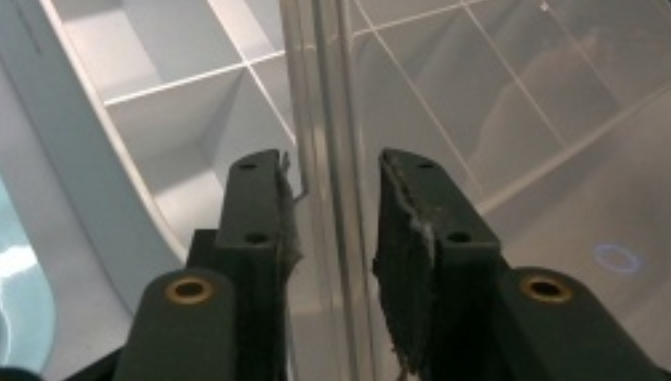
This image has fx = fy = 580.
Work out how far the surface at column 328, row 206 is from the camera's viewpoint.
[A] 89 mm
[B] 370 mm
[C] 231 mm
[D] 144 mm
A
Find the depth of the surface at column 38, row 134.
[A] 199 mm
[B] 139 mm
A
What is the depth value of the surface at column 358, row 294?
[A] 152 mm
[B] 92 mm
B
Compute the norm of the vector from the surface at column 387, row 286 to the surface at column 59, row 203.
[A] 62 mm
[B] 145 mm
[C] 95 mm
B
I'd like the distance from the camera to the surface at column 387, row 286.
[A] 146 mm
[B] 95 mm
B
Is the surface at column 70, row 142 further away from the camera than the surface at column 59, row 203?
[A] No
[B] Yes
A
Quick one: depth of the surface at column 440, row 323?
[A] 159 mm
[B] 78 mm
B
